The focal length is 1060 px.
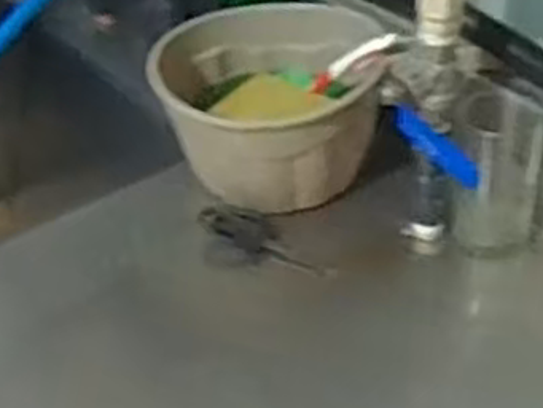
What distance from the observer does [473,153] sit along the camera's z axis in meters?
0.76

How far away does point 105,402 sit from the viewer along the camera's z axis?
85.2 centimetres

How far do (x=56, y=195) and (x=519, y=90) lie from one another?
0.86 metres

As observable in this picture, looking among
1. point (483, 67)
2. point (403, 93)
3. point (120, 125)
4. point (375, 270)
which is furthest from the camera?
point (120, 125)

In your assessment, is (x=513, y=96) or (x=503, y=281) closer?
(x=513, y=96)

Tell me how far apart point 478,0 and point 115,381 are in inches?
16.70

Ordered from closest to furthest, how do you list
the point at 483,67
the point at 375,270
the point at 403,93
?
the point at 403,93, the point at 483,67, the point at 375,270

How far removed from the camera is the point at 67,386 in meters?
0.83

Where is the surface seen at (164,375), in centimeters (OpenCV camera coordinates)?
(-8.8, 14.1, 88.5)

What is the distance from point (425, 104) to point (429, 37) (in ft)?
0.15

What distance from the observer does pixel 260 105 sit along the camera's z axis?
0.83m

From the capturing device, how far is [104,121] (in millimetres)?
1447

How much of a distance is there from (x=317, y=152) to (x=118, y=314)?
0.22m

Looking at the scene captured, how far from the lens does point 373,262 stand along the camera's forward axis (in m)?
0.85

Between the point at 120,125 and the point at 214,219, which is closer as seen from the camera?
the point at 214,219

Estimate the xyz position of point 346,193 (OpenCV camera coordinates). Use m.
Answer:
(0.058, -0.008, 0.819)

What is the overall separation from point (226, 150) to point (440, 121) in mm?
160

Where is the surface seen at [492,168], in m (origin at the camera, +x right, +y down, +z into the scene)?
(0.160, -0.026, 0.763)

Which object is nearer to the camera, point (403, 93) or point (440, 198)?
point (403, 93)

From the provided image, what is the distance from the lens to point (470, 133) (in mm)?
750

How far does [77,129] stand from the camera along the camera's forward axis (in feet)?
4.70

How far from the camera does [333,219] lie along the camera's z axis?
825 millimetres

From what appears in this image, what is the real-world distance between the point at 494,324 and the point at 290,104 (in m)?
0.23
